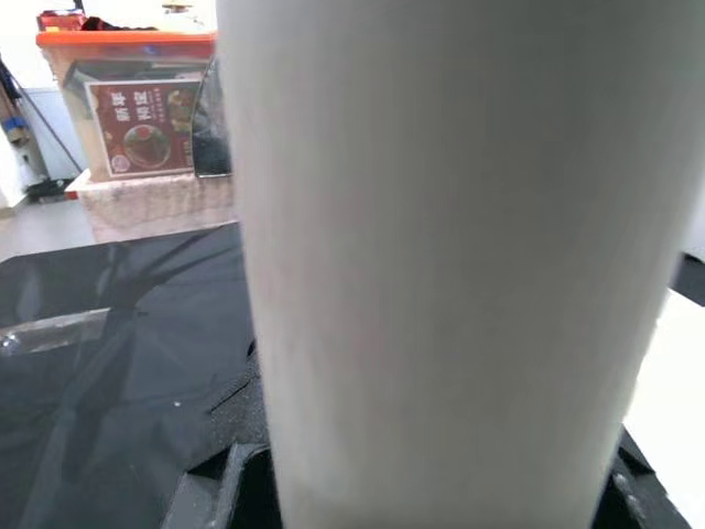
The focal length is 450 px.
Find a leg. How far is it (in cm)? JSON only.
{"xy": [441, 254], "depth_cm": 4.6}
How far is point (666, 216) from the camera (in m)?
0.05
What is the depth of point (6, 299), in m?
0.46
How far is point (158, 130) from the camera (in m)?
0.84
